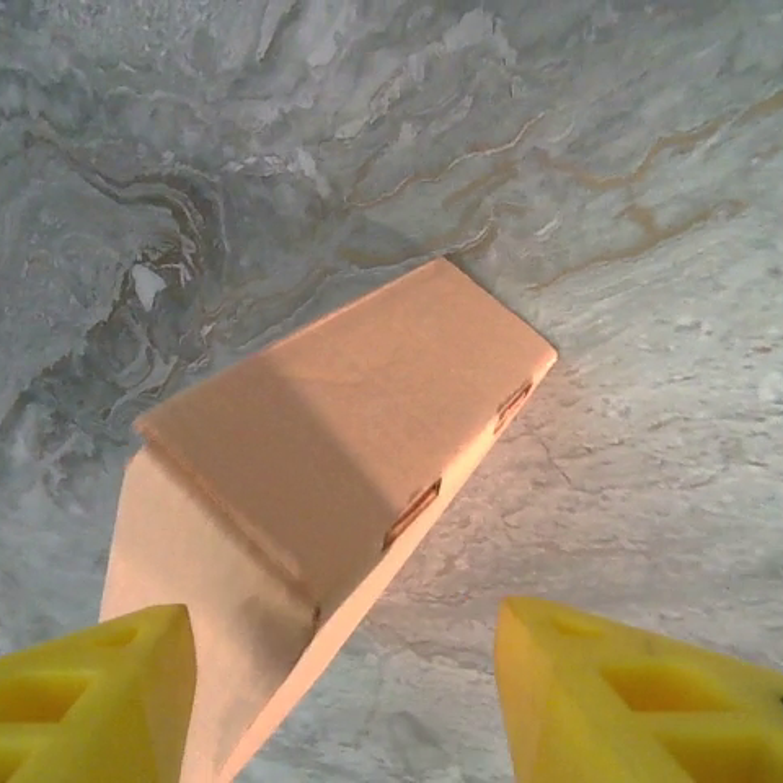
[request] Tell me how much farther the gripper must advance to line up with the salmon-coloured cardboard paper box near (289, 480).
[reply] 1.5 cm
